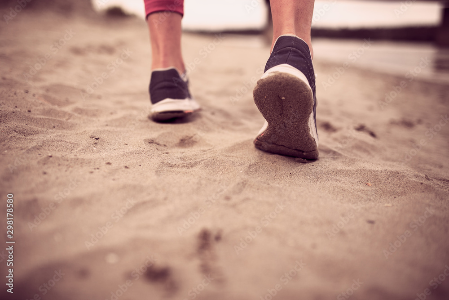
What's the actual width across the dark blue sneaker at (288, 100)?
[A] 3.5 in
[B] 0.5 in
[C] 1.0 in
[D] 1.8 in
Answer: A
